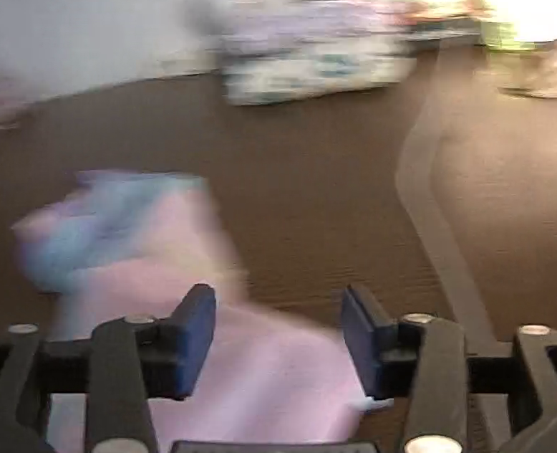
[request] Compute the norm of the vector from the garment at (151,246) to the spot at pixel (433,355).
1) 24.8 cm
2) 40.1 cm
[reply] 1) 24.8 cm
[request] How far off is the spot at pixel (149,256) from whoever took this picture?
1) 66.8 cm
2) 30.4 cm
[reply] 2) 30.4 cm
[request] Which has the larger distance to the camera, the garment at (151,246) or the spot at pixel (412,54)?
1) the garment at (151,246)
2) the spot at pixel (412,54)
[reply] 2) the spot at pixel (412,54)
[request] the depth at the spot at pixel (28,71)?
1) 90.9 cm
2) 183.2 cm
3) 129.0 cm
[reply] 1) 90.9 cm
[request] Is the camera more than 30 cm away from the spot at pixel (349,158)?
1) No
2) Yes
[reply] 2) Yes
